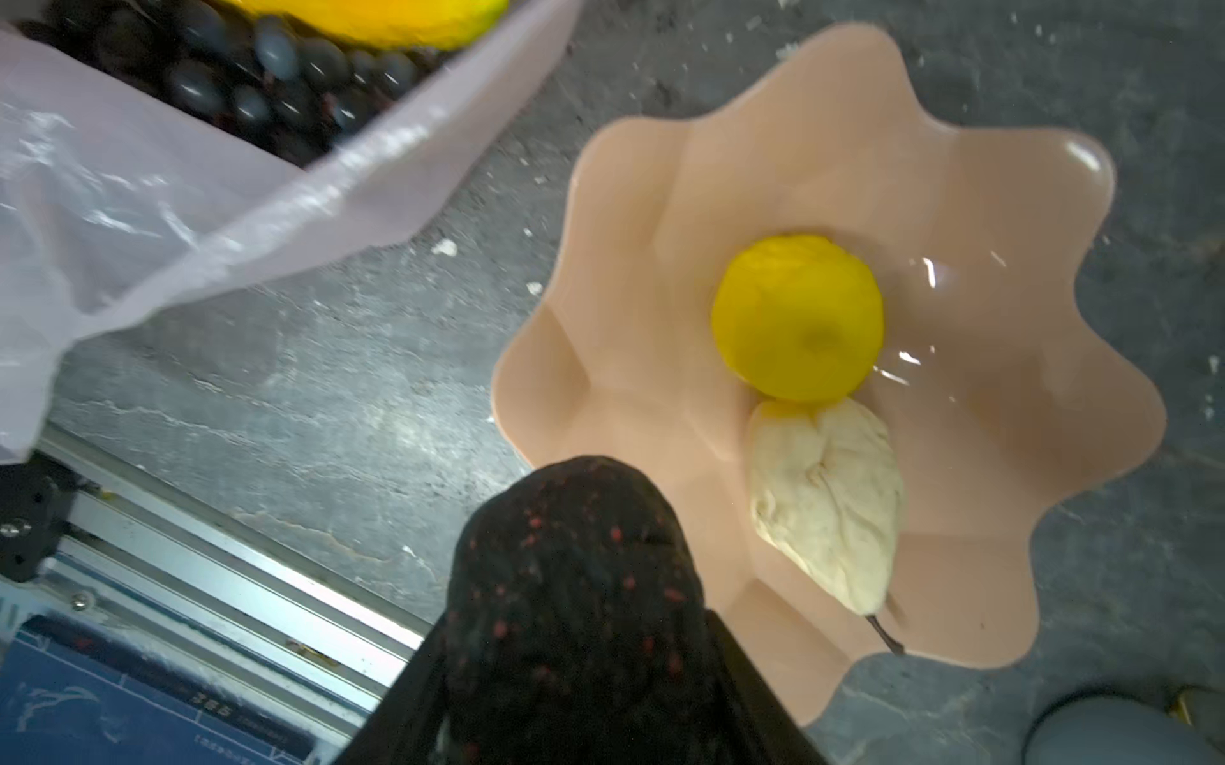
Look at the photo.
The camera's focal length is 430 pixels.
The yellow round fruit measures 2.7 in across.
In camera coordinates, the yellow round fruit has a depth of 6.6 in.
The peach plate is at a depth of 7.3 in.
